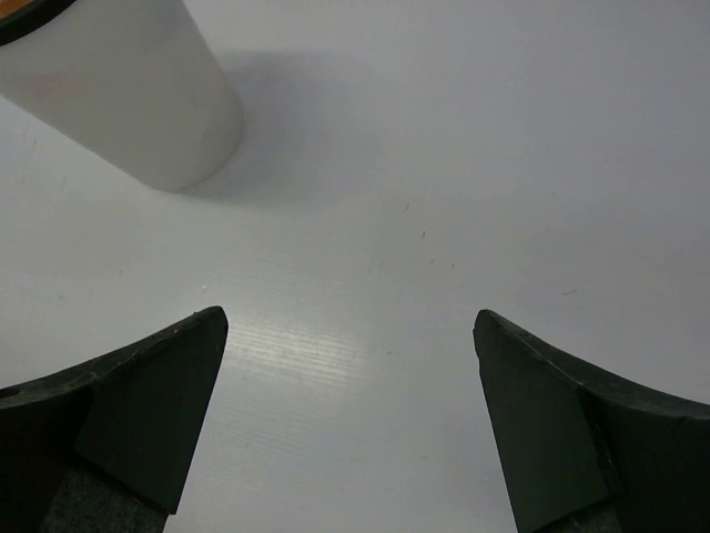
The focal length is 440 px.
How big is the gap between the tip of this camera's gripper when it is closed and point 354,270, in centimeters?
29.7

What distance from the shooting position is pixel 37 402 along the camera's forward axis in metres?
0.071

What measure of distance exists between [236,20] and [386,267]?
0.408 metres

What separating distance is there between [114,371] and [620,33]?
1.906 feet

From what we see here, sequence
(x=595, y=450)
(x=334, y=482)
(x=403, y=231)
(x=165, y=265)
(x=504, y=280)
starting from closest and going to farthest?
(x=595, y=450) < (x=334, y=482) < (x=504, y=280) < (x=403, y=231) < (x=165, y=265)

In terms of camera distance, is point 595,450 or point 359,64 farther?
point 359,64

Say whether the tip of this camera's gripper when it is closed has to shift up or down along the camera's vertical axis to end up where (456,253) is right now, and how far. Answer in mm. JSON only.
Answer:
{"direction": "up", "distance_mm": 29}

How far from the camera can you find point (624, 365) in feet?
1.237

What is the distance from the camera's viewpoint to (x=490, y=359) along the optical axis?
0.427ft

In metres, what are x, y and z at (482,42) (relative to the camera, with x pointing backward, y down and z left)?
(-0.503, -0.256, -0.136)

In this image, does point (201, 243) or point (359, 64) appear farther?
point (359, 64)

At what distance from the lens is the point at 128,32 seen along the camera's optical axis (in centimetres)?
32.8

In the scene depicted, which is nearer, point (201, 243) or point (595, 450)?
point (595, 450)

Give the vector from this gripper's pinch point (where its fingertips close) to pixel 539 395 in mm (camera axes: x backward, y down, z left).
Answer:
(56, 9, -43)

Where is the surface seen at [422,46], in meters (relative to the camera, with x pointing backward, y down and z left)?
(-0.516, -0.259, -0.068)

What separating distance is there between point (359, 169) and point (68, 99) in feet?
0.886

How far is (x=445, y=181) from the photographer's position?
0.458 m

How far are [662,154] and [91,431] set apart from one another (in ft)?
1.675

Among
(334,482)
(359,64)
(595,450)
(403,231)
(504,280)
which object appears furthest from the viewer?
(359,64)

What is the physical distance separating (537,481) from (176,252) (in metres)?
0.469

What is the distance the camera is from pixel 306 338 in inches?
17.05

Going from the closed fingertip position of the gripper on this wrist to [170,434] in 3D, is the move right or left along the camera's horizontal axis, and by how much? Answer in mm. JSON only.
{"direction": "left", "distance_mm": 44}

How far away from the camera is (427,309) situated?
0.421 meters

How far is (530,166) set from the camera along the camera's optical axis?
1.468 feet

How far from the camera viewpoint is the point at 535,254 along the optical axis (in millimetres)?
419

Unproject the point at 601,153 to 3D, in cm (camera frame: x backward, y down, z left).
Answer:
(-43.8, -11.1, -24.0)
